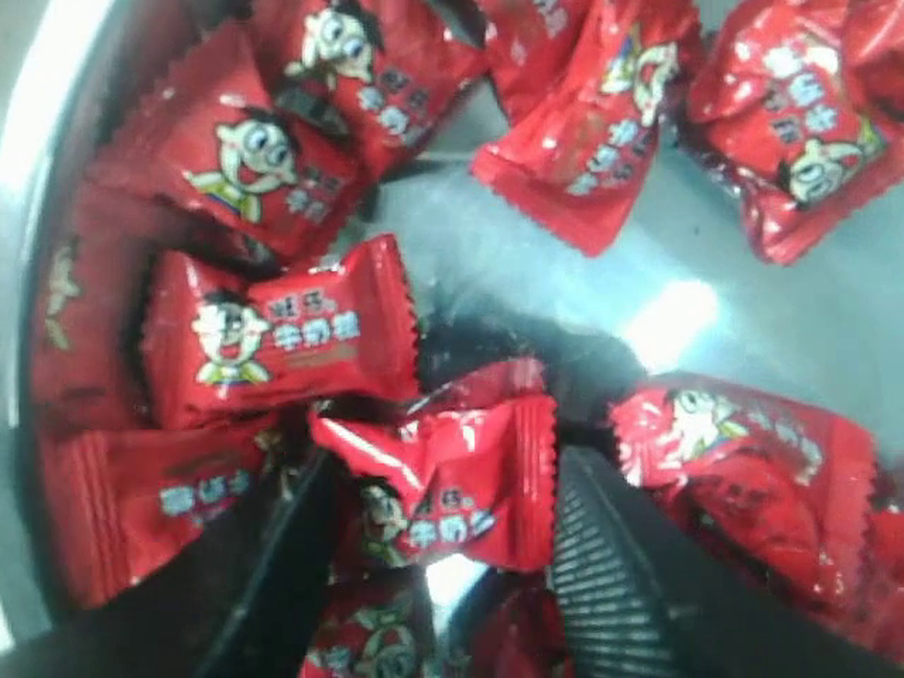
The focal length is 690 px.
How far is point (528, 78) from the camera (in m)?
0.105
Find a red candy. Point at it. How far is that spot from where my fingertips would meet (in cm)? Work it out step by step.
Where the fingertips would meet: at (447, 497), depth: about 12.0 cm
Red candy: at (230, 346), depth: about 10.6 cm
Ahead = object depth - fingertip depth = 10.6 - 12.0 = -1.4 cm
Right of the fingertips: about -3.3 cm
Down from the fingertips: about -2.7 cm
Total distance = sqrt(ahead^2 + right^2 + down^2) = sqrt((-1.4)^2 + (-3.3)^2 + (-2.7)^2) = 4.5 cm
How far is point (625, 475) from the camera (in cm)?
10.5
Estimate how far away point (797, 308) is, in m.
0.123
